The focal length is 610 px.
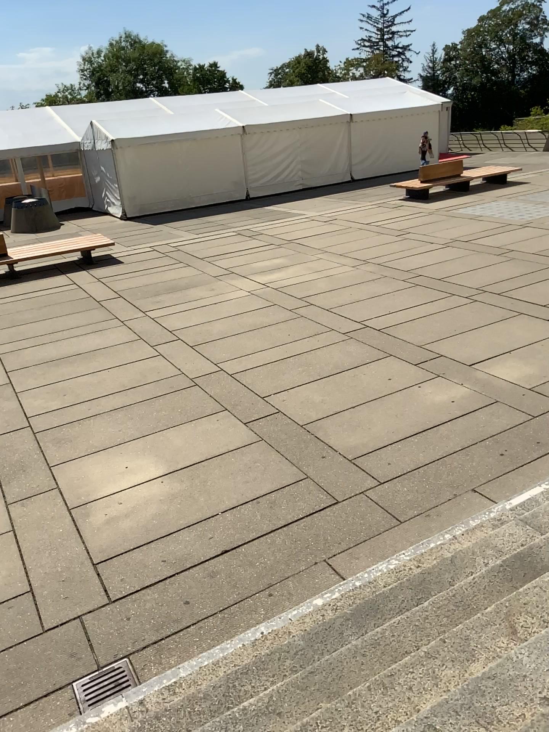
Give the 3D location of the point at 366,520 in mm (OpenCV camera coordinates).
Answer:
(656, 1150, 4293)

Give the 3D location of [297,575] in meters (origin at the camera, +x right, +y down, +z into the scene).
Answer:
(0.15, 1.37, 3.82)

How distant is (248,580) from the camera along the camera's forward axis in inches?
149

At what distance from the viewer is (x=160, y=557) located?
4.03 metres

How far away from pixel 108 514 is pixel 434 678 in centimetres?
282

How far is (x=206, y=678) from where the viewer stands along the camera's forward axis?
2.90 m

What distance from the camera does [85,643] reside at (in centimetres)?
341

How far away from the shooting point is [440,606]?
2.93 meters

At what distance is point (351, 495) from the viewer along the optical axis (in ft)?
15.0

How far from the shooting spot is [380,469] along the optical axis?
191 inches

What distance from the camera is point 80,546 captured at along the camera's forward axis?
4.19 metres

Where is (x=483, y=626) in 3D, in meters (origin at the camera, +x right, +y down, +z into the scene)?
(0.91, 1.16, 2.62)

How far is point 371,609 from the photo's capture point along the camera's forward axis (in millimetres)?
3188

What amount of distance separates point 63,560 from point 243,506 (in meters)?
1.29

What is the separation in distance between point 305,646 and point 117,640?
1.14 metres
